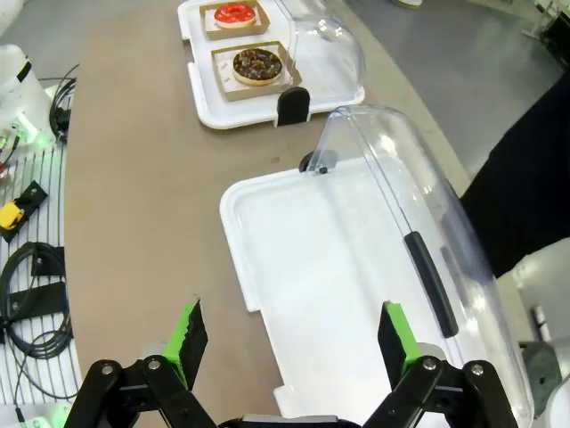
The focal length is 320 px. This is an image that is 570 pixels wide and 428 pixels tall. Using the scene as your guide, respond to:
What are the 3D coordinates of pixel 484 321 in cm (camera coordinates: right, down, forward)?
(18.1, 9.1, 24.5)

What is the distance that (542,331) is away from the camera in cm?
132.8

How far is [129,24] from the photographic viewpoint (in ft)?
2.07

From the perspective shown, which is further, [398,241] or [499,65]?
[499,65]

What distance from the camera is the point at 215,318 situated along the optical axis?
40.2 cm

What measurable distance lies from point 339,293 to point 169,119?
402mm

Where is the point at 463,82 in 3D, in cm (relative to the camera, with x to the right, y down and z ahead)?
(130.5, -101.6, 196.2)

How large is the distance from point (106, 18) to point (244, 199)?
2.249 ft

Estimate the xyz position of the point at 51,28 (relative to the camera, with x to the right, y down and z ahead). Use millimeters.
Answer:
(-1771, -1451, 1642)

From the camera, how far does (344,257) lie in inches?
17.72

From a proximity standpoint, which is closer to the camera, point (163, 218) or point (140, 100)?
point (163, 218)

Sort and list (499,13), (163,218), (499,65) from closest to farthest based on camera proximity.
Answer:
(163,218) → (499,65) → (499,13)

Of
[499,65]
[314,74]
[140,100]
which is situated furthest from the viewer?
[499,65]

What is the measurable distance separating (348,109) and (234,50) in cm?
36.7

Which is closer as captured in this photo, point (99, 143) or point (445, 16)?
point (99, 143)

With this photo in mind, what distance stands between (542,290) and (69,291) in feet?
7.03

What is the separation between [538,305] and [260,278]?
5.992 ft

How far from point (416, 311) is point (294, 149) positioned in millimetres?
318

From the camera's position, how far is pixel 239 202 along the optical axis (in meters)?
0.45

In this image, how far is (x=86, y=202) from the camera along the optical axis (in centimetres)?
44.1

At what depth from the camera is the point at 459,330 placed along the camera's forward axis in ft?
0.78

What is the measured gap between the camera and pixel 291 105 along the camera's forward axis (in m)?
0.50

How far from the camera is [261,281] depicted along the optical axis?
421 mm
